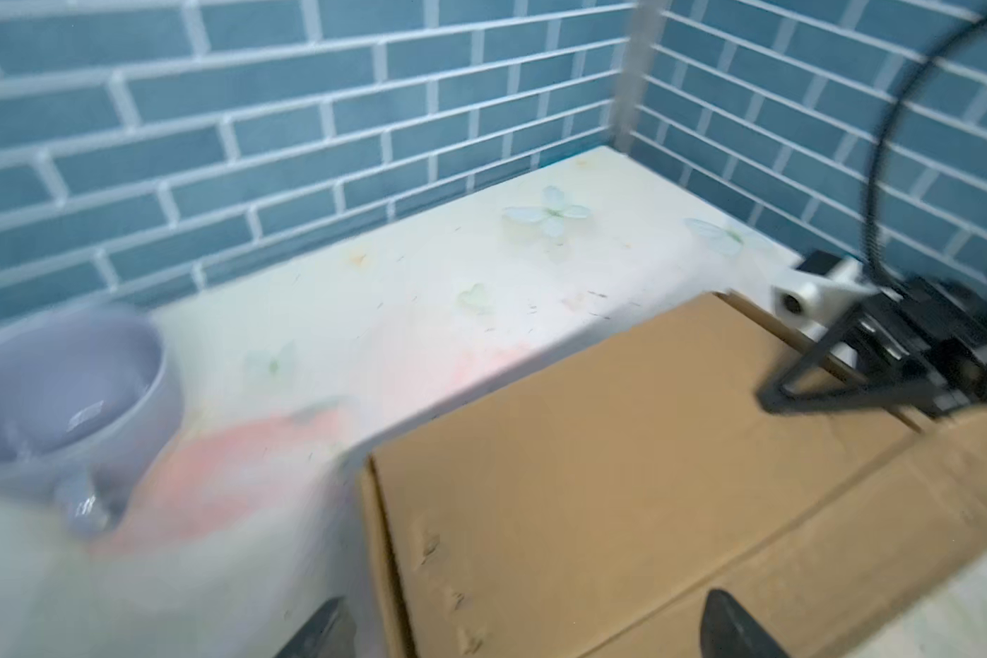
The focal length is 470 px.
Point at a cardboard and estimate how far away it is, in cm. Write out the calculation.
Position in the image: (614, 488)
Edge pixels: (391, 653), (910, 414)
Span in pixels = √((910 − 391)² + (653 − 414)²) = 571 px
Real span ≈ 29.0 cm
Distance from the camera = focal length × real span / span in pixels = 470 × 29.0 / 571 = 23.9 cm
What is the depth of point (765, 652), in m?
0.074
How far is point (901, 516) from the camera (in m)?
0.221
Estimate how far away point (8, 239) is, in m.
0.360
